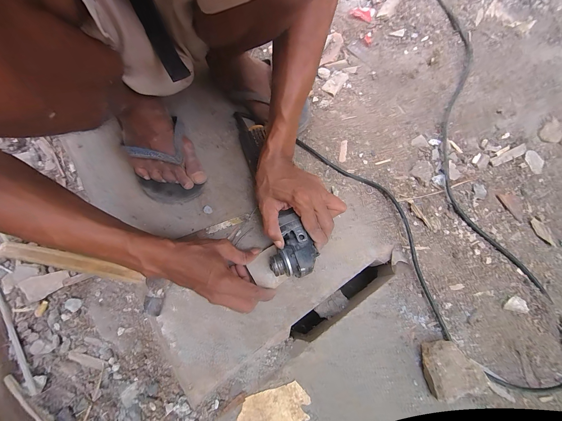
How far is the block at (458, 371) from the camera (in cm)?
33.0
